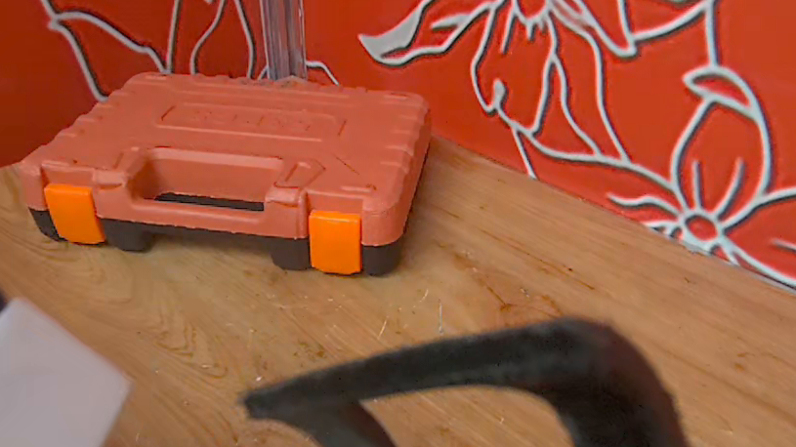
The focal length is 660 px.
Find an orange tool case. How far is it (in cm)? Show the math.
Location: (292, 162)
Opposite edges: (43, 146), (415, 189)
Size in the image = √((415 − 43)² + (189 − 146)²) = 374 px
Physical size ≈ 27.4 cm
Depth = focal length × physical size ÷ size in the image = 660 × 27.4 ÷ 374 = 48.4 cm
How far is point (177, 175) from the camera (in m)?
0.473
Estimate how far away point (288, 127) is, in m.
0.505
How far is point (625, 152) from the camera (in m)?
0.544
